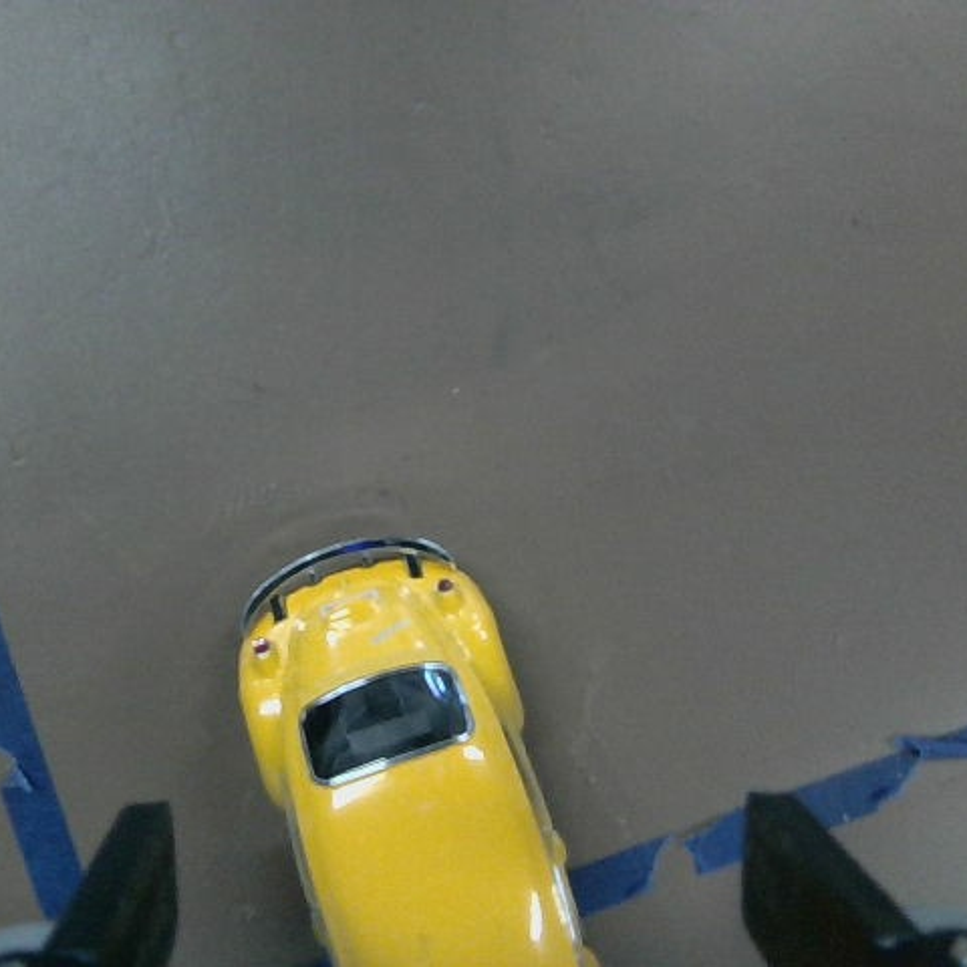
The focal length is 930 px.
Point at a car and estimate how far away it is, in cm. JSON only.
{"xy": [381, 704], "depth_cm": 15.1}
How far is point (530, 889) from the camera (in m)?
0.142
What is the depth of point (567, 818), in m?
0.185
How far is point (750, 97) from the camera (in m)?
0.186
